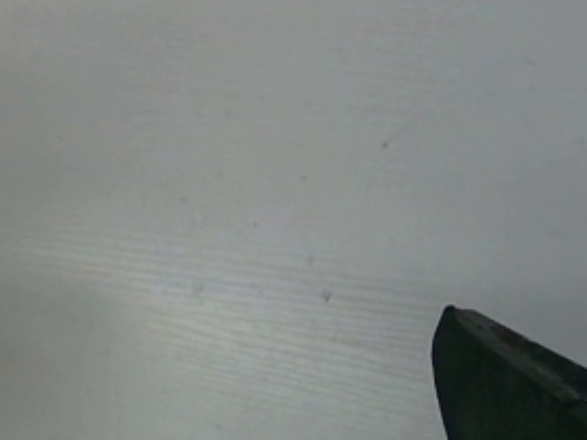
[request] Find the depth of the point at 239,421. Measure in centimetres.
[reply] I'd say 33.1 cm.
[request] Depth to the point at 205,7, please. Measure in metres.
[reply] About 0.391 m.
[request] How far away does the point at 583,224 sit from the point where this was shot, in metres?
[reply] 0.337 m.
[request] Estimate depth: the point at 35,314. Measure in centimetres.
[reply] I'd say 35.6 cm.
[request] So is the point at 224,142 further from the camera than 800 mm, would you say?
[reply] No
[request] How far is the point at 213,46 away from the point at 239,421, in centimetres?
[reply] Close to 16.7 cm.
